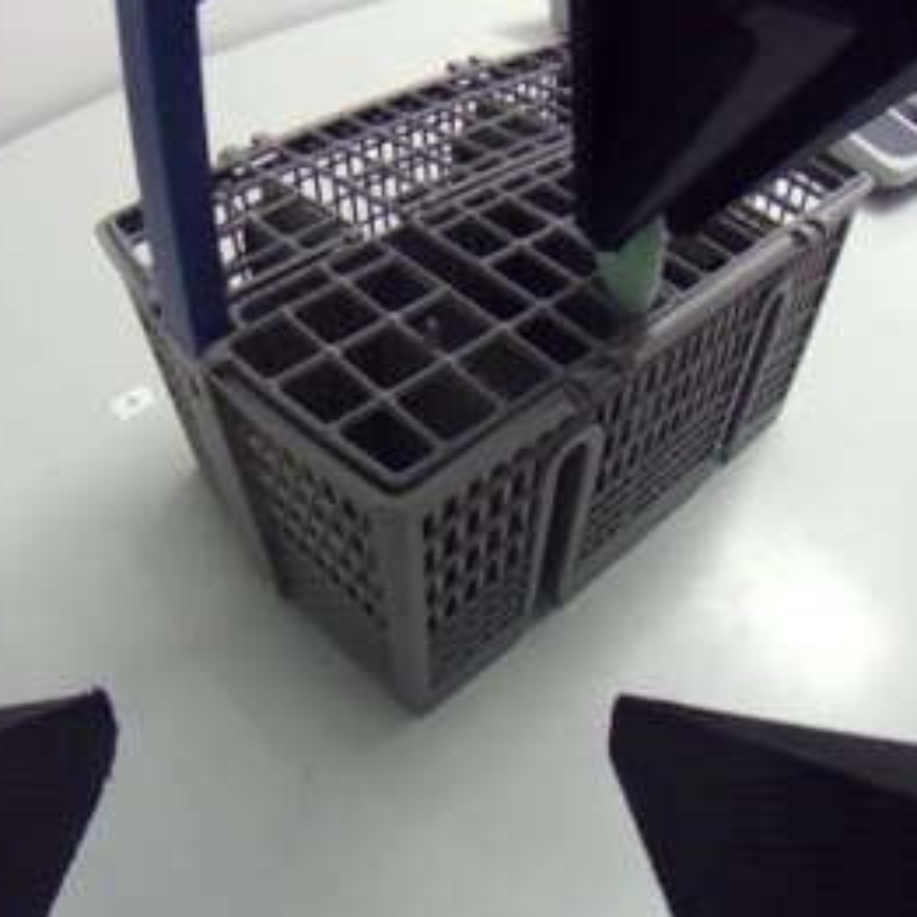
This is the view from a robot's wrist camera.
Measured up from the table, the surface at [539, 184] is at 4.7 inches.
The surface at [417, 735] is 0.0 inches above the table.
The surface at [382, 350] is 4.6 inches above the table.
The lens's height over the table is 9.4 inches.
